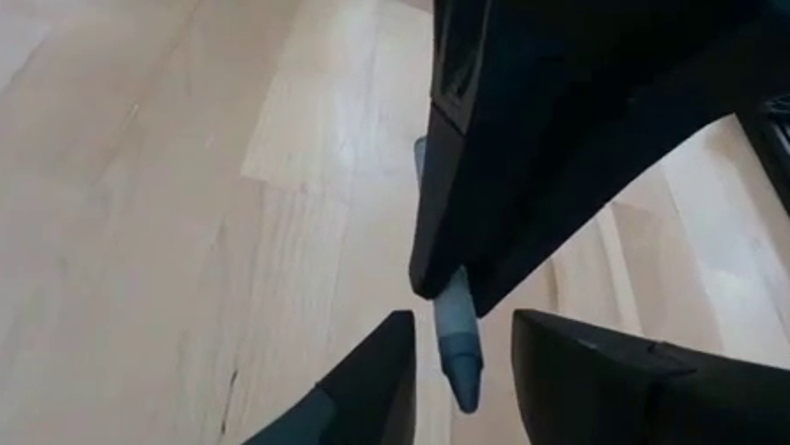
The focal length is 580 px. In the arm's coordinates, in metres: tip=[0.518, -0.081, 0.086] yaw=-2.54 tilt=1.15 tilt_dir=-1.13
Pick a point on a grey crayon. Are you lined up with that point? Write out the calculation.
Grey crayon: pixel (454, 314)
Going straight down, the gripper lands at: (480, 340)
Offset right in the image ≈ -0.005 m
Offset up in the image ≈ 0.003 m
Image right, in the arm's axes = (cos(yaw), sin(yaw)) = (cos(-2.54), sin(-2.54)) = (-0.824, -0.566)
Image up, in the arm's axes = (-sin(yaw), cos(yaw)) = (0.566, -0.824)
Move = offset right × image right + offset up × image up = -0.005 × (-0.824, -0.566) + 0.003 × (0.566, -0.824) = (0.006, 0.000) m
Target = tip + move = (0.518, -0.081) + (0.006, 0.000) = (0.524, -0.081) m
Length of the move = √(0.006² + 0.000²) = 0.006 m
Lined up (within 0.02 m)? 0.006 < 0.02, so yes
